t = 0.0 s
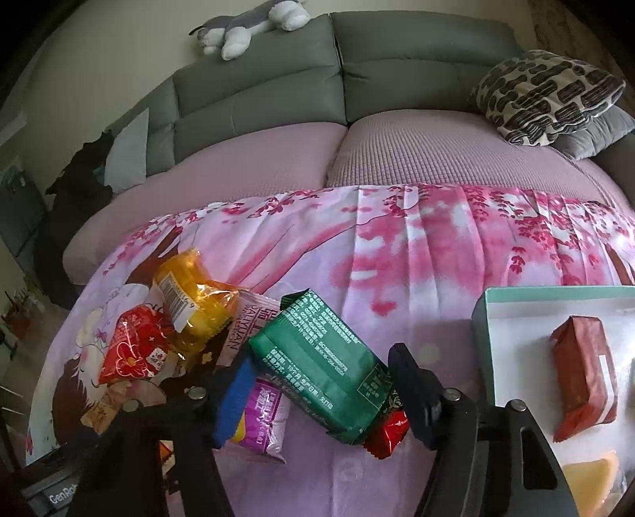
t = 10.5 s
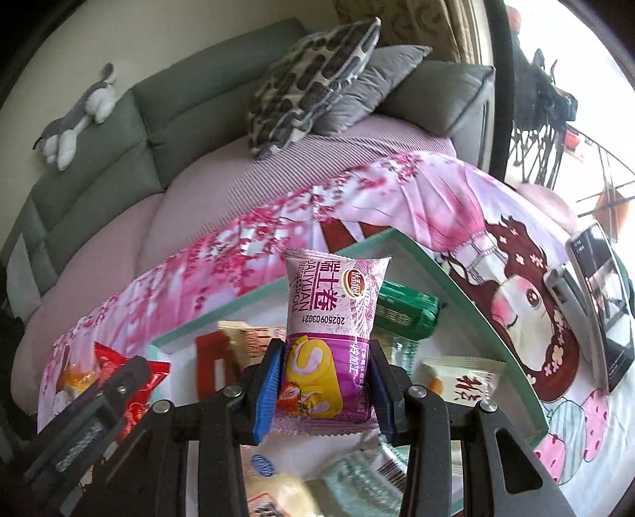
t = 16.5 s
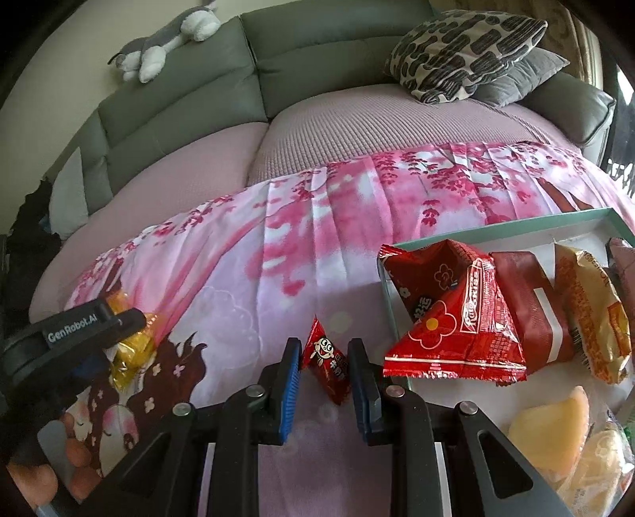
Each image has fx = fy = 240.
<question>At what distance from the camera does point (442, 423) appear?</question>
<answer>6.3 cm</answer>
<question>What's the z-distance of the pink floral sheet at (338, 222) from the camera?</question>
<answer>20.3 cm</answer>
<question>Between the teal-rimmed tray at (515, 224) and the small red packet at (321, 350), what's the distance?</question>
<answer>15.7 cm</answer>
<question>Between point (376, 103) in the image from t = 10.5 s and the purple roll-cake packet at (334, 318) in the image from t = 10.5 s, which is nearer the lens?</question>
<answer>the purple roll-cake packet at (334, 318) in the image from t = 10.5 s</answer>
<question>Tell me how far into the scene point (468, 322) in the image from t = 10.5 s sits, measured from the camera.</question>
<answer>16.8 cm</answer>
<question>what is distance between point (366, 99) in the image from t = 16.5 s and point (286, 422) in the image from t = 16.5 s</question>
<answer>57.6 cm</answer>
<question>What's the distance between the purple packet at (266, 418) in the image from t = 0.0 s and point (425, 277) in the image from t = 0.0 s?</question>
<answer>14.1 cm</answer>
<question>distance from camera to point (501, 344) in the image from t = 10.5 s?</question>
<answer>13.7 cm</answer>
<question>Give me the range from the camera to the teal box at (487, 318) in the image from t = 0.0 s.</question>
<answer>10.6 cm</answer>
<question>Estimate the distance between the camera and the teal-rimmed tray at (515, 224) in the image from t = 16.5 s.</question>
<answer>12.9 cm</answer>
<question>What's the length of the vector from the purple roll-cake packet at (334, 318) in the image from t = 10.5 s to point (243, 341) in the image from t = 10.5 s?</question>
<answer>9.0 cm</answer>
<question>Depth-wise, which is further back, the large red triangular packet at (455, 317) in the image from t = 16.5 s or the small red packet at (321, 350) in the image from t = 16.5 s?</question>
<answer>the small red packet</answer>
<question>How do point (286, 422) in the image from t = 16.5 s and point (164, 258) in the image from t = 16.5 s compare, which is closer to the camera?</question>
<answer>point (286, 422) in the image from t = 16.5 s</answer>
